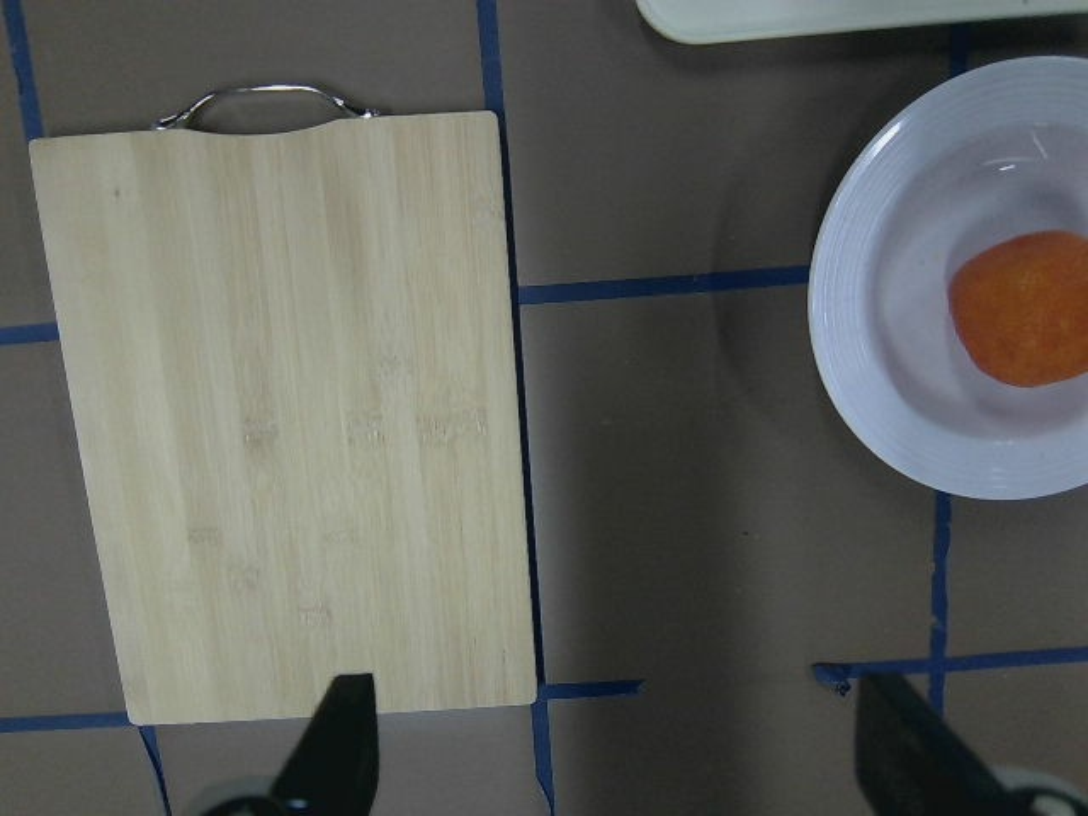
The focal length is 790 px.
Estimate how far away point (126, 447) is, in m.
0.43
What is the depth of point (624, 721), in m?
0.48
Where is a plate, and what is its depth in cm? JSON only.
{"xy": [980, 165], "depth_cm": 40.5}
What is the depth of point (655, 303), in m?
0.43
